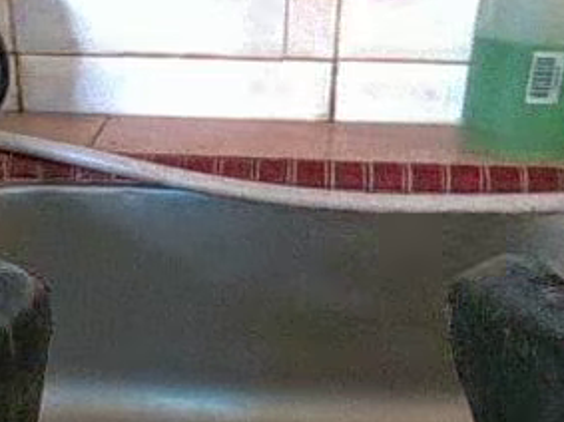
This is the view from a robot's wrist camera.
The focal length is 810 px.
[request] Please report the distance between the lens and the point at column 70, row 24. In inches, please.
[reply] 18.4in
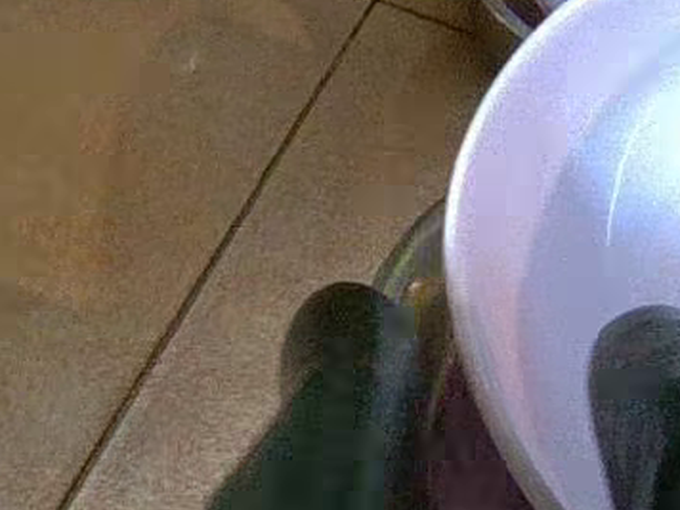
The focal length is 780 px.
[request] Please report the distance between the lens and the point at column 661, row 371. In inches, please.
[reply] 3.2in
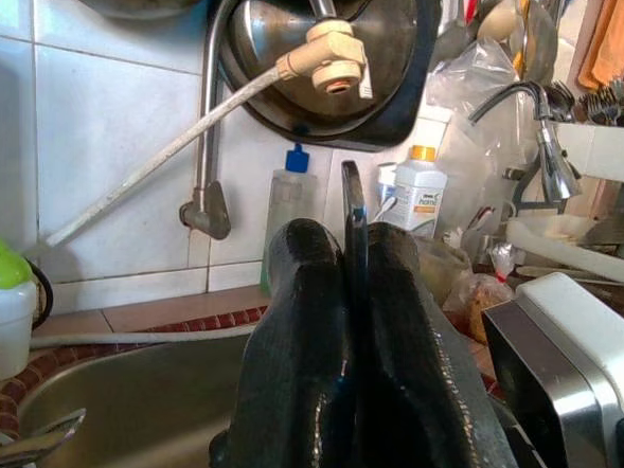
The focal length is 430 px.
[request] Please report the distance between the lens and the point at column 369, row 316. In inches, please.
[reply] 2.7in
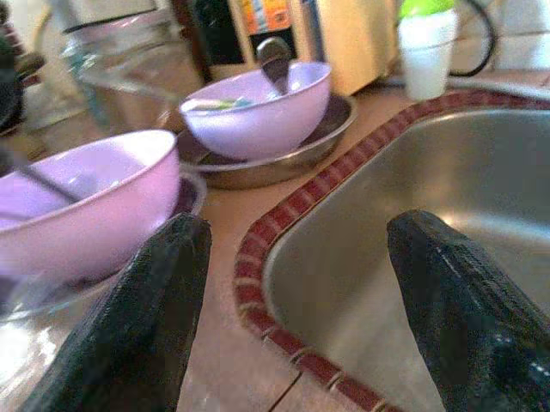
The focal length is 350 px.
[request] Please report the distance between the lens and the shallow metal dish seen at column 288, row 170. In inches, please.
[reply] 11.0in
